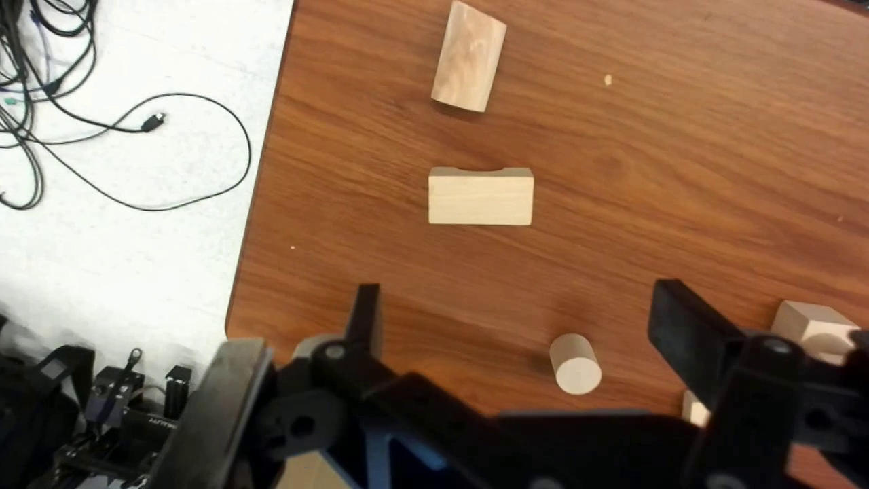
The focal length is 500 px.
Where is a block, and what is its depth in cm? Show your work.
Position in the image: (475, 32)
Endpoints: (441, 50), (497, 64)
Size in the image = √((497 - 441)² + (64 - 50)²) = 58 px
Real size ≈ 3.1 cm
Depth = focal length × real size / size in the image = 500 × 3.1 / 58 = 26.7 cm
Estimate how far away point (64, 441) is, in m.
1.467
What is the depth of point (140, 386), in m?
1.483
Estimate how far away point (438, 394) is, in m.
0.091
